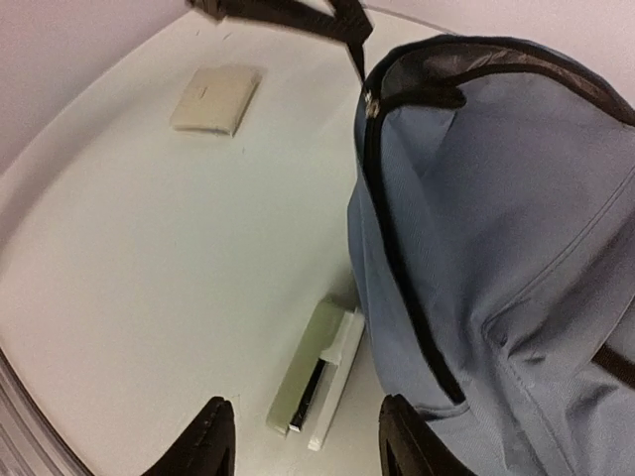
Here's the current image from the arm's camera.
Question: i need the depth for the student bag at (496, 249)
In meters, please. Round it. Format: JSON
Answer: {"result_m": 0.18}

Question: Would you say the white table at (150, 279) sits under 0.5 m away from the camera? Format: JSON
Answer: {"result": true}

